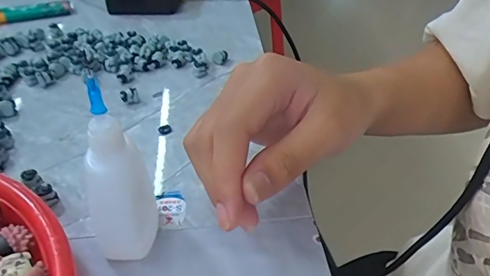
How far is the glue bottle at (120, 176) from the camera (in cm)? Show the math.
Edge pixels: (91, 70), (133, 260)
Real size ≈ 9.8 cm
Size in pixels = sqrt((133 - 91)^2 + (260 - 70)^2) = 195 px
Focal length ≈ 430 px
Depth = focal length * real size / size in pixels = 430 * 9.8 / 195 = 21.6 cm
